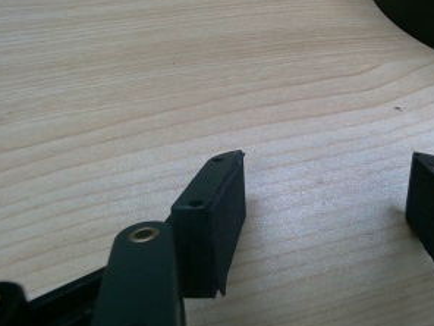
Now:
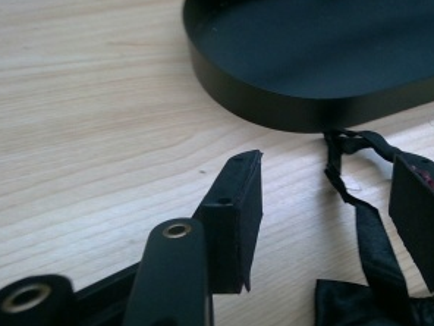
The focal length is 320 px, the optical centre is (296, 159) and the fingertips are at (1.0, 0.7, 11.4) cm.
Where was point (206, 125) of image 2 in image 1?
[394, 55]
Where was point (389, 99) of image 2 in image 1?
out of view
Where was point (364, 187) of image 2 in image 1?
out of view
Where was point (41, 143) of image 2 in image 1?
[208, 58]
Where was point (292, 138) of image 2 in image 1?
out of view
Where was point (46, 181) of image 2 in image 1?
[215, 99]
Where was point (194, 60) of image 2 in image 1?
out of view
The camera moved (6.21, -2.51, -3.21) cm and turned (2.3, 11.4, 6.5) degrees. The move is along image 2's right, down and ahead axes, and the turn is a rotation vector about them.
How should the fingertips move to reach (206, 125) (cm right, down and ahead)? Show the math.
Same point in image 1: (394, 55)
Lens distortion: small
Corrected for the turn = (394, 55) rotated by (-2.3, -11.4, -6.5) degrees = (316, 66)
Shift in x = 316 − 206 = 110 px
Pixels from centre = 316 − 296 = 20 px
Depth = (focal length × move right − pixels from centre × move ahead) / shift = (320 × 6.21 − 20 × (-3.21)) / 110 = (1987.2 − (-64.2)) / 110 = 2051.4 / 110 = 18.6 cm
Right of the camera = (x − centre x) × depth / focal length = (206 − 296) × 18.6 / 320 = -5.2 cm
Down from the camera = (y − centre y) × depth / focal length = (125 − 159) × 18.6 / 320 = -2.0 cm
Offset = (right, down, depth) − fingertips = (-5.2, -2.0, 18.6) − (1.0, 0.7, 11.4) = (-6.2, -2.7, 7.2) cm
Between the fingers? no
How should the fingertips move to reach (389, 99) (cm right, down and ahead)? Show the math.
Same point in image 1: out of view, so can't triangulate
Estimated depth ≈ 18.7 cm
Right of the camera = (x − centre x) × depth / focal length = (389 − 296) × 18.7 / 320 = 5.4 cm
Down from the camera = (y − centre y) × depth / focal length = (99 − 159) × 18.7 / 320 = -3.5 cm
Offset = (right, down, depth) − fingertips = (5.4, -3.5, 18.7) − (1.0, 0.7, 11.4) = (4.4, -4.2, 7.3) cm
Between the fingers? no
